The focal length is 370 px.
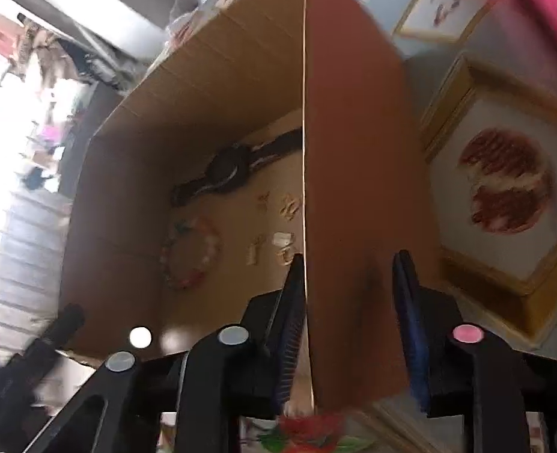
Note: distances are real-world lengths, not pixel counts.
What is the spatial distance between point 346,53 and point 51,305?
2764mm

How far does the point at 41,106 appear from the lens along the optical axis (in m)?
1.80

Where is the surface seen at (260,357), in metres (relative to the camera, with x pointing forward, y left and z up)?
(0.083, 0.005, -0.031)

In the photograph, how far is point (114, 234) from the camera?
1.139ft

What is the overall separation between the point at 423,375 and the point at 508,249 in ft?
0.42

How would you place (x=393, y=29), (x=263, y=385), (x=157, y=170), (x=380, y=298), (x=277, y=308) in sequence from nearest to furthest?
(x=263, y=385), (x=277, y=308), (x=380, y=298), (x=393, y=29), (x=157, y=170)

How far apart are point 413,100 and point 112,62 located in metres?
2.12

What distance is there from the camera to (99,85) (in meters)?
1.53

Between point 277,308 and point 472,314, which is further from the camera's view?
point 472,314

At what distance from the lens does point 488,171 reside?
178 mm

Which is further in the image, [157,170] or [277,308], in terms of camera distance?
[157,170]

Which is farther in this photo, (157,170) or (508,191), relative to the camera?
(157,170)

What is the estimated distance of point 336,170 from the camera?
131 millimetres

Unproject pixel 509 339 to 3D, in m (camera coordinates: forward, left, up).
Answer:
(0.151, -0.109, -0.060)

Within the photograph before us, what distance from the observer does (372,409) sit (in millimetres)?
192

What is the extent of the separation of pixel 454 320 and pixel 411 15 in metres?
0.25

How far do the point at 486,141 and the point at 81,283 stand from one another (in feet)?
1.14

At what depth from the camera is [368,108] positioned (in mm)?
165

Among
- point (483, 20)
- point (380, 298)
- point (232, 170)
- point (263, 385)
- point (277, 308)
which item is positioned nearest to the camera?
point (263, 385)

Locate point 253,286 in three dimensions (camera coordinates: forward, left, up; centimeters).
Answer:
(28.2, 2.0, -4.6)

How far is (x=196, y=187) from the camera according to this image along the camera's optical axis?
368 mm

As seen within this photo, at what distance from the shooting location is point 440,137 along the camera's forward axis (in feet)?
0.67

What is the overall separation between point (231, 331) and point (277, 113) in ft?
0.84
